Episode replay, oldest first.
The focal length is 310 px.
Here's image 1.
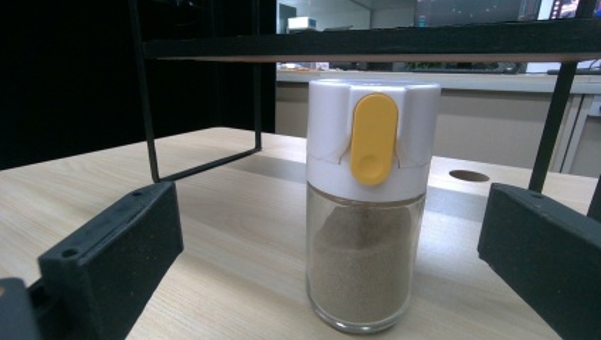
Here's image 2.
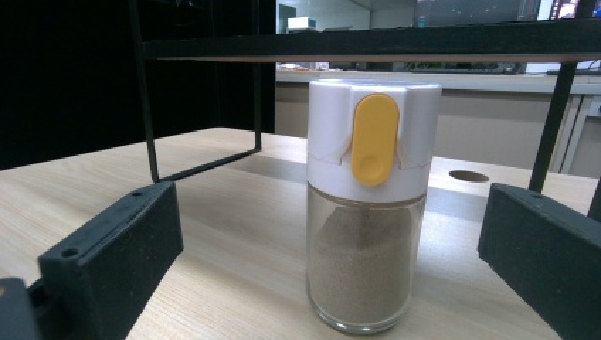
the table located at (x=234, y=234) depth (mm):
311
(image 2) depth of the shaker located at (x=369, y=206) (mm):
167
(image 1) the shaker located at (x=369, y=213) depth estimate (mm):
170
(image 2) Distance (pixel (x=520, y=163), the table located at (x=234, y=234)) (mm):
1687
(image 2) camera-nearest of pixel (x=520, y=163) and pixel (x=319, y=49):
pixel (x=319, y=49)
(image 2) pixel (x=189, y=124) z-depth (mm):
1473
